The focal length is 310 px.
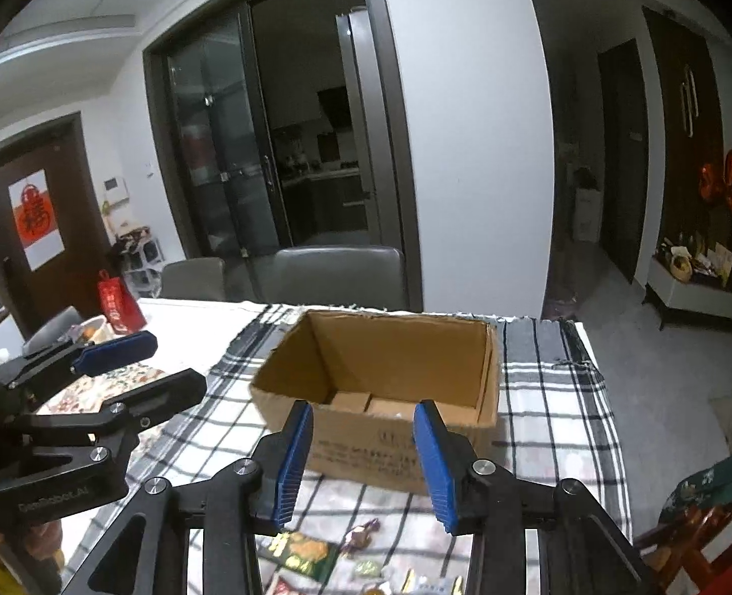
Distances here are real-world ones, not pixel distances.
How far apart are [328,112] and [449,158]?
265.2 centimetres

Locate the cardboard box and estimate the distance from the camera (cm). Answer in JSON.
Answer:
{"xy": [384, 451], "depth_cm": 25.8}

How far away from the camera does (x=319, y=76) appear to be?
2869 mm

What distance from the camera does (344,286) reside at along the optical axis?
28.93 inches

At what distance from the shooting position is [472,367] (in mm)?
356

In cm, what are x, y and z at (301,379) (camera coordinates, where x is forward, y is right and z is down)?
(38.0, -8.3, 10.4)

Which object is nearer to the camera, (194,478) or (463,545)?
(463,545)

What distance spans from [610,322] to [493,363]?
1960mm

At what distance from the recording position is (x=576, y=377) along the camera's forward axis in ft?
1.329

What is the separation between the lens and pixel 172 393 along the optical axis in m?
0.112

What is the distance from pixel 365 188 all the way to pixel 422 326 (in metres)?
1.385

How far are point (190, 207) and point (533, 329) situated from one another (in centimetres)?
208.4

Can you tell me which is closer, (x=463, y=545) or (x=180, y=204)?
(x=463, y=545)

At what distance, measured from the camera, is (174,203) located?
5.606 ft

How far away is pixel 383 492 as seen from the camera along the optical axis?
30.8 cm

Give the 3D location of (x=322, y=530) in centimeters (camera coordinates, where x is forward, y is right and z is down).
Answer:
(27.1, -4.8, 25.5)

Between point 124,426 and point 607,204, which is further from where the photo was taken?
point 607,204

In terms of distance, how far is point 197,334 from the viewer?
697 mm
